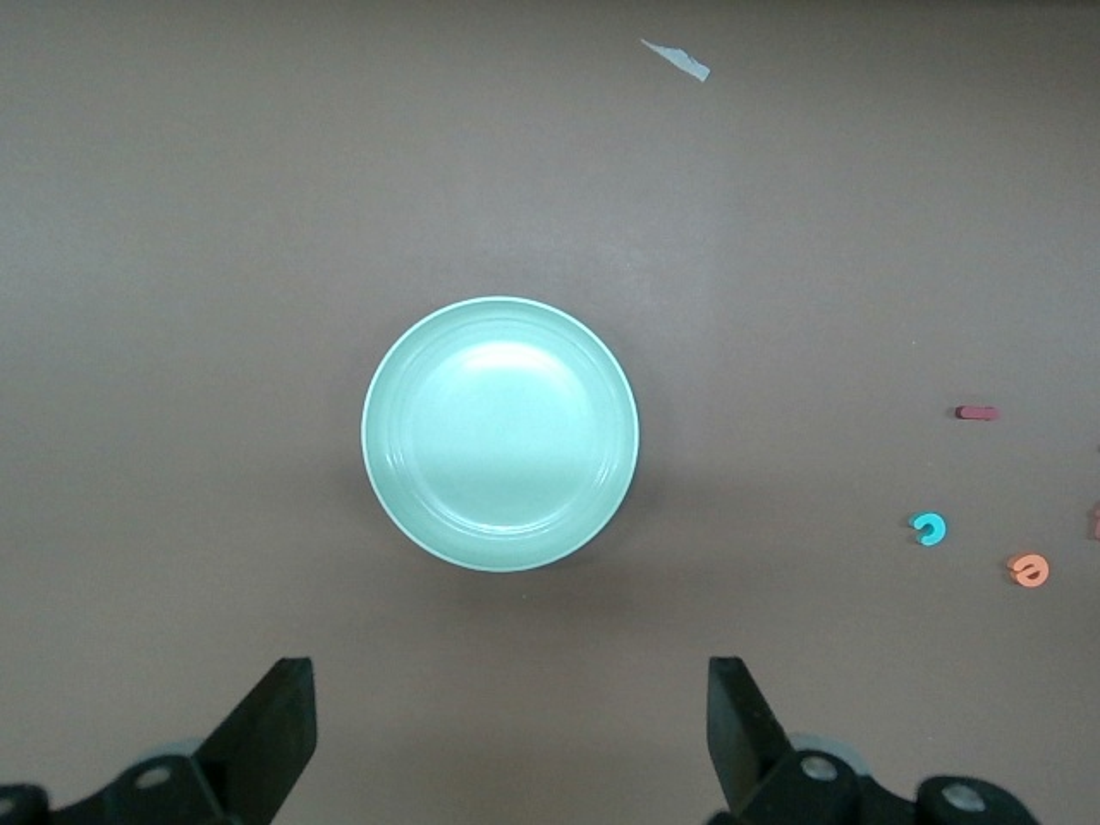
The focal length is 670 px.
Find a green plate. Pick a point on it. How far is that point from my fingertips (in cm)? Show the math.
Where the fingertips would meet: pixel (513, 671), depth ≈ 16.4 cm
Green plate: pixel (502, 413), depth ≈ 49.5 cm
Forward = object depth - fingertip depth = 49.5 - 16.4 = 33.1 cm
Right of the fingertips ≈ -2.9 cm
Down from the fingertips ≈ -6.7 cm
Distance = √(forward² + right² + down²) = √(33.1² + (-2.9)² + (-6.7)²) = 33.9 cm
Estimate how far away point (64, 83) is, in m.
0.482
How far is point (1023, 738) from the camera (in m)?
0.518
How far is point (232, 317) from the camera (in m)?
0.496
